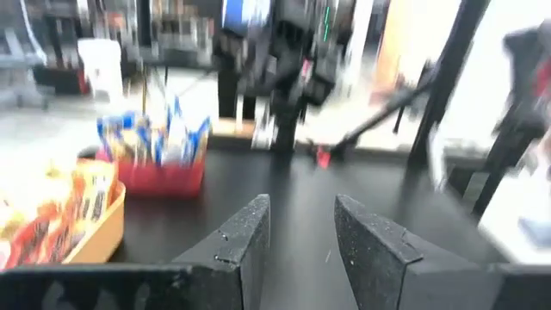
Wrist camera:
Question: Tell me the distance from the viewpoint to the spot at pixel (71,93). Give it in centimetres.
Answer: 339.8

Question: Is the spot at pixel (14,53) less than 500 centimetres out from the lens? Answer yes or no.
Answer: Yes.

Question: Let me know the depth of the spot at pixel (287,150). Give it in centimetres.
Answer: 71.6

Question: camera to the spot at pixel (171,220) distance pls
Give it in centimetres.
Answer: 45.9

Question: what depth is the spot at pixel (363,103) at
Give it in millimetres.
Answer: 3578

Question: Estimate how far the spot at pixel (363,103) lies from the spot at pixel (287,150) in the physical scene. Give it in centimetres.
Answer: 313.0

